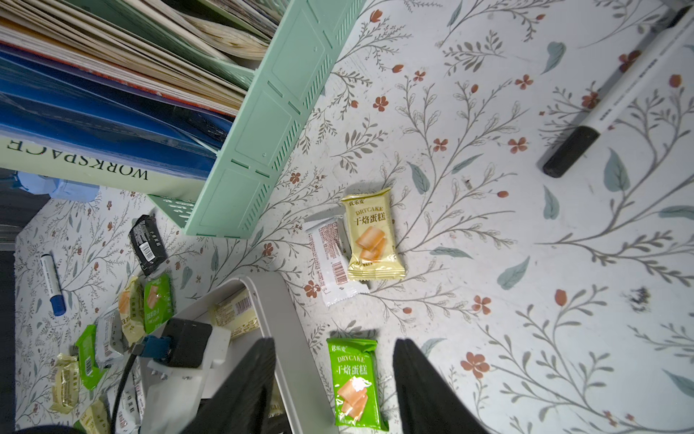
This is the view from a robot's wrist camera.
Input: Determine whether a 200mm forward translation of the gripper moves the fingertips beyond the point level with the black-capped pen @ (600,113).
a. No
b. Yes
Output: b. Yes
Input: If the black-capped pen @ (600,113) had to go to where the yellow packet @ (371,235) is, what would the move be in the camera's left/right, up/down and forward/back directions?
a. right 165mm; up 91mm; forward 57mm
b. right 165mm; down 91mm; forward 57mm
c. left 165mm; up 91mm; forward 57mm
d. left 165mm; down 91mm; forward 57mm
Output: d. left 165mm; down 91mm; forward 57mm
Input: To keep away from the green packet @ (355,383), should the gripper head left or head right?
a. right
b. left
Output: b. left
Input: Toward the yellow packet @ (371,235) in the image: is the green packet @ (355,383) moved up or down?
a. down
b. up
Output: b. up
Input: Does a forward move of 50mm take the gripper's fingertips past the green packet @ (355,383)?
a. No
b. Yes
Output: a. No
